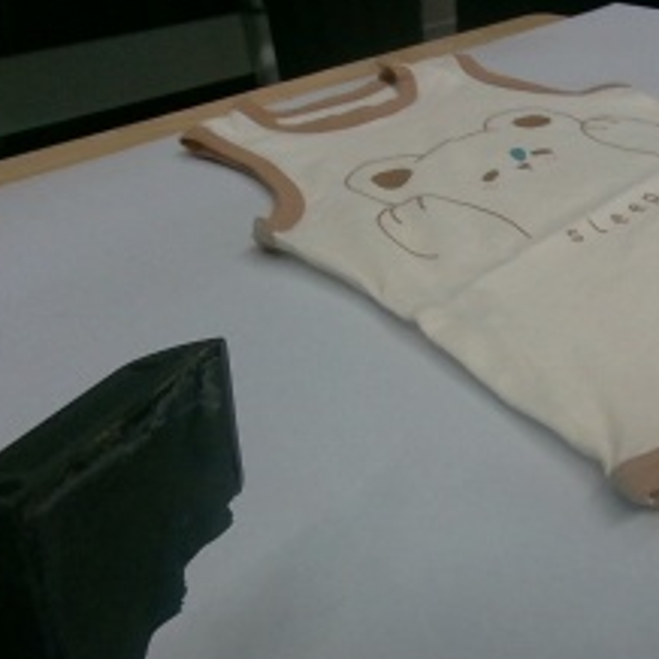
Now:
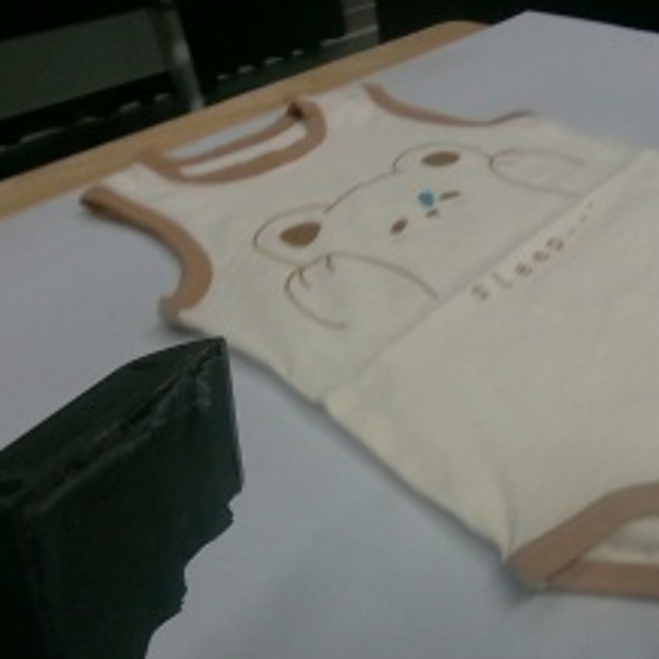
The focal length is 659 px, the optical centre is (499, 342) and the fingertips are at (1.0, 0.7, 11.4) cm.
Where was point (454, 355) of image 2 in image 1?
[550, 288]
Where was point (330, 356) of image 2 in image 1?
[423, 281]
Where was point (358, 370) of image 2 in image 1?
[451, 295]
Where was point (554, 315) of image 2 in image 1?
[653, 259]
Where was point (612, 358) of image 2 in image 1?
out of view
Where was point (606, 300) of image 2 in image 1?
out of view
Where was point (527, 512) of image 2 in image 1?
[631, 432]
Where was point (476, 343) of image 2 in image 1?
[572, 278]
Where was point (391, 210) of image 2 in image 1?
[482, 161]
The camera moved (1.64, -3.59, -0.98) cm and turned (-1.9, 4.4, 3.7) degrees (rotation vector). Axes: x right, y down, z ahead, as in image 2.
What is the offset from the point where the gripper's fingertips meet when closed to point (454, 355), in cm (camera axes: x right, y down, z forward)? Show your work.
Match in image 1: (550, 288)
Lens distortion: small
Corrected for the turn = (550, 288) rotated by (1.9, -4.4, -3.7) degrees = (495, 265)
Disparity in y = 265 − 355 = -90 px
Pixels from centre = 265 − 342 = -77 px
Depth = (focal length × move down − pixels from centre × move ahead) / disparity = (659 × (-3.59) − (-77) × (-0.98)) / (-90) = (-2365.81 − 75.46) / (-90) = -2441.27 / (-90) = 27.1 cm
Right of the camera = (x − centre x) × depth / focal length = (454 − 499) × 27.1 / 659 = -1.9 cm
Down from the camera = (y − centre y) × depth / focal length = (355 − 342) × 27.1 / 659 = 0.5 cm
From the fingertips = (right, down, depth) − fingertips = (-1.9, 0.5, 27.1) − (1.0, 0.7, 11.4) = (-2.9, -0.2, 15.7) cm
Between the fingers? no
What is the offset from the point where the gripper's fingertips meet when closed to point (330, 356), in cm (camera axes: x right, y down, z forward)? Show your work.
Match in image 1: (423, 281)
Lens distortion: small
Corrected for the turn = (423, 281) rotated by (1.9, -4.4, -3.7) degrees = (366, 265)
Disparity in y = 265 − 356 = -91 px
Pixels from centre = 265 − 342 = -77 px
Depth = (focal length × move down − pixels from centre × move ahead) / disparity = (659 × (-3.59) − (-77) × (-0.98)) / (-91) = (-2365.81 − 75.46) / (-91) = -2441.27 / (-91) = 26.8 cm
Right of the camera = (x − centre x) × depth / focal length = (330 − 499) × 26.8 / 659 = -6.9 cm
Down from the camera = (y − centre y) × depth / focal length = (356 − 342) × 26.8 / 659 = 0.6 cm
From the fingertips = (right, down, depth) − fingertips = (-6.9, 0.6, 26.8) − (1.0, 0.7, 11.4) = (-7.9, -0.1, 15.4) cm
Between the fingers? no
